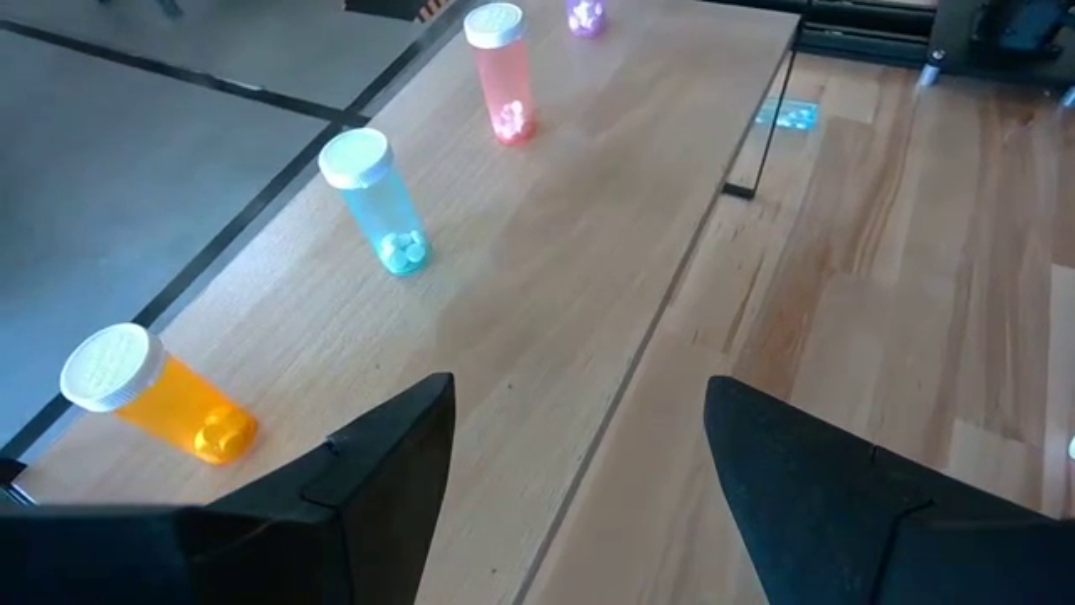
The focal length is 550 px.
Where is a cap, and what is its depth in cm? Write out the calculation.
Position in the image: (356, 153)
Edges: (323, 175), (389, 142)
Size in pixels = √((389 − 323)² + (175 − 142)²) = 74 px
Physical size ≈ 2.7 cm
Depth = focal length × physical size ÷ size in pixels = 550 × 2.7 ÷ 74 = 20.1 cm
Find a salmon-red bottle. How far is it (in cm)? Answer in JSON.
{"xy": [494, 27], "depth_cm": 23.8}
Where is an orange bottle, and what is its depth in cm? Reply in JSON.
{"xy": [125, 378], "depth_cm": 15.7}
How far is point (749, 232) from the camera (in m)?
0.419
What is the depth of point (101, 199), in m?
1.922
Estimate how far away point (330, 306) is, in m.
0.237
